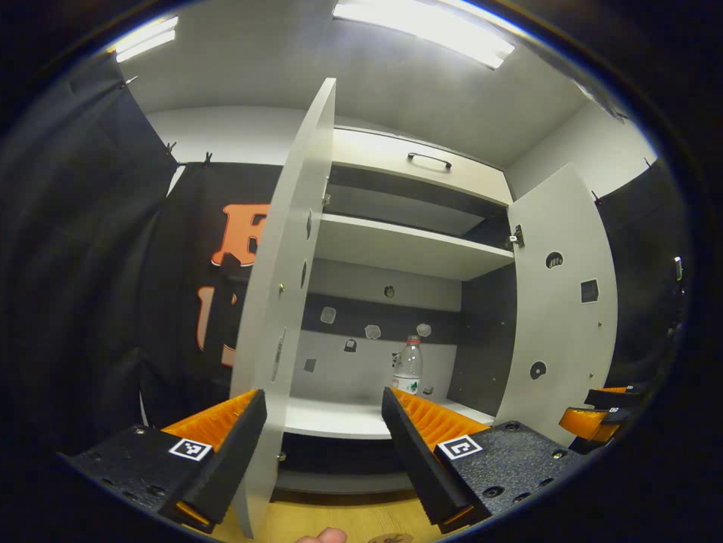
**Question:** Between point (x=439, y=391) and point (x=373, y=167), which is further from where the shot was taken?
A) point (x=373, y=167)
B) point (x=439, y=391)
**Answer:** B

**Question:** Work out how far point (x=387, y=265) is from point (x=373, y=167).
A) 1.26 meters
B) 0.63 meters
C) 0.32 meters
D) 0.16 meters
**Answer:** C

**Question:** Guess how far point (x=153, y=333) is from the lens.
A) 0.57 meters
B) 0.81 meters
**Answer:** A

